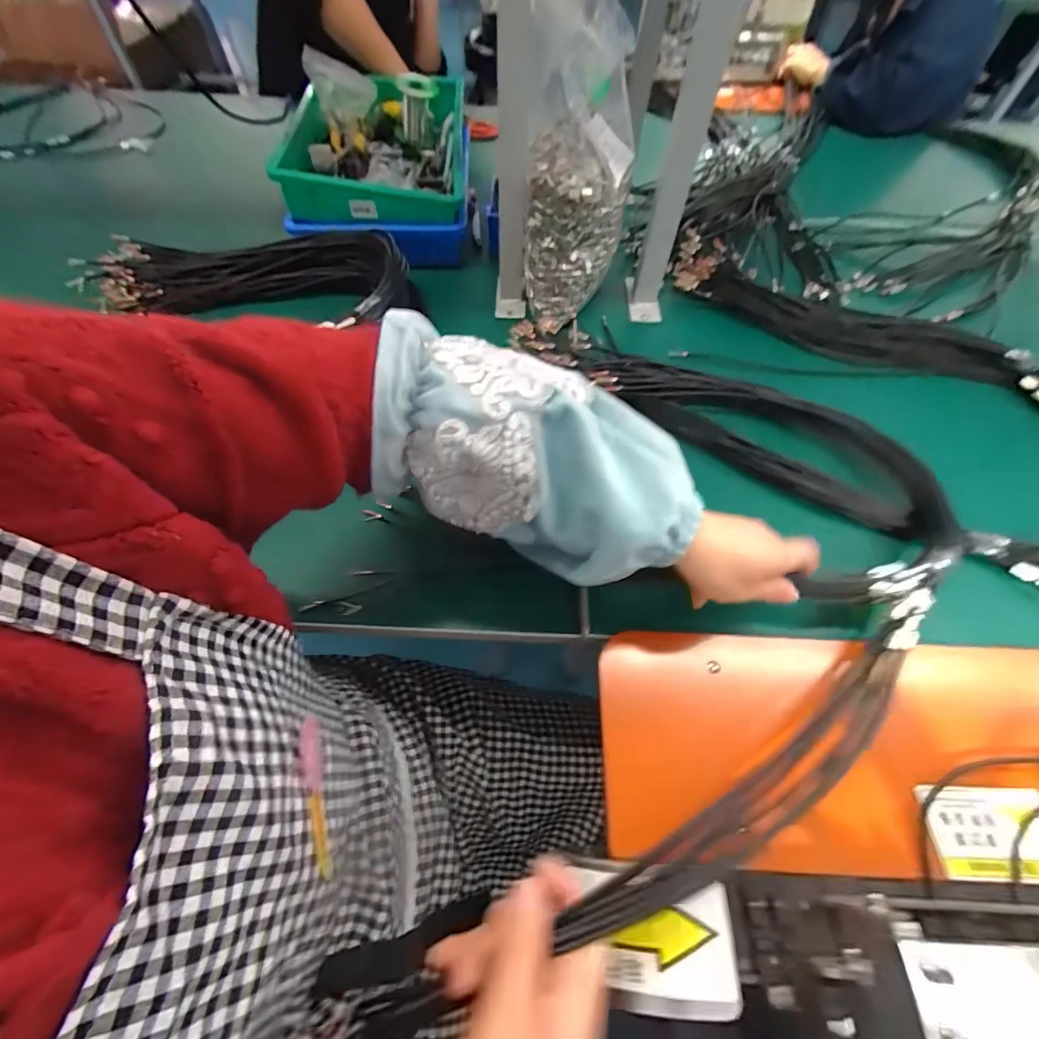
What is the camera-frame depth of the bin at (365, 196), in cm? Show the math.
Edges: (266, 164), (466, 163)
True span parallel to the image plane ≈ 30.3 cm
Apparent span = √((466 − 266)² + (164 − 163)²) = 200 px
Focal length ≈ 450 px
Distance from the camera = focal length × true span ÷ apparent span = 450 × 30.3 ÷ 200 = 68.2 cm
